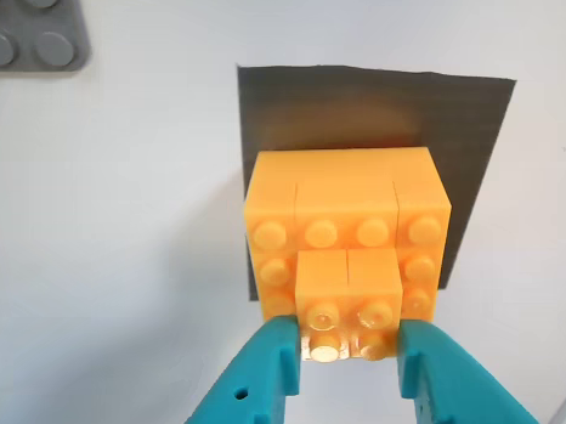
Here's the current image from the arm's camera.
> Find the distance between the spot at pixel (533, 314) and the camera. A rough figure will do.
Approx. 110 mm
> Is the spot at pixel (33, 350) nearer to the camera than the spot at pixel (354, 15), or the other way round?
The spot at pixel (354, 15)
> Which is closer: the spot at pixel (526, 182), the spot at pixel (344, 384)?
The spot at pixel (526, 182)
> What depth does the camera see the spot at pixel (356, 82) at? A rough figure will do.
Approx. 70 mm
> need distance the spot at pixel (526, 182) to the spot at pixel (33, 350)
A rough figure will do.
Approx. 116 mm
